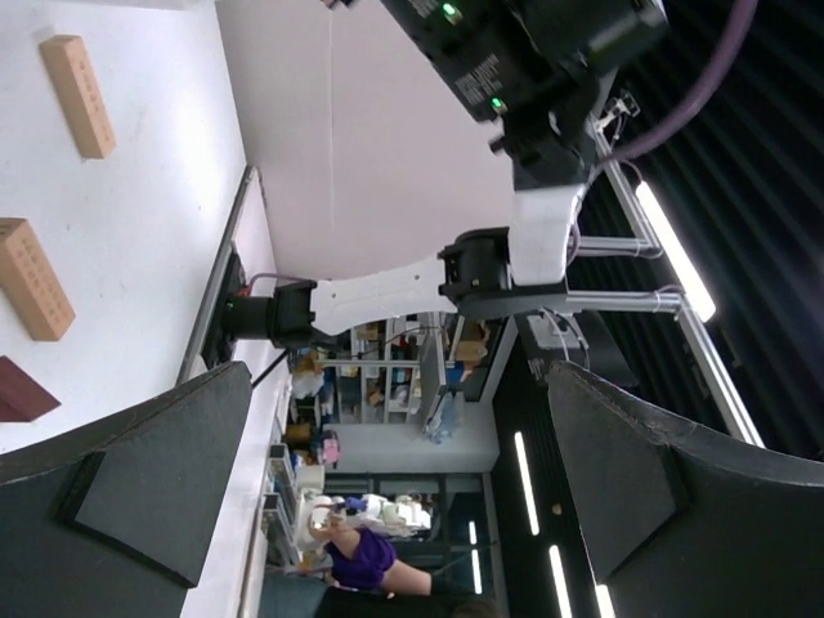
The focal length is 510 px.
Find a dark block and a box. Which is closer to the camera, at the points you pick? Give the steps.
Dark block: at (23, 399), depth ≈ 27.1 cm
Box: at (65, 52), depth ≈ 30.9 cm
Depths: 27.1 < 30.9
Closer to the camera: dark block
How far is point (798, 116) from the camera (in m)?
2.07
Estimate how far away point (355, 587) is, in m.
1.19
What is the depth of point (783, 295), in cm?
222.2
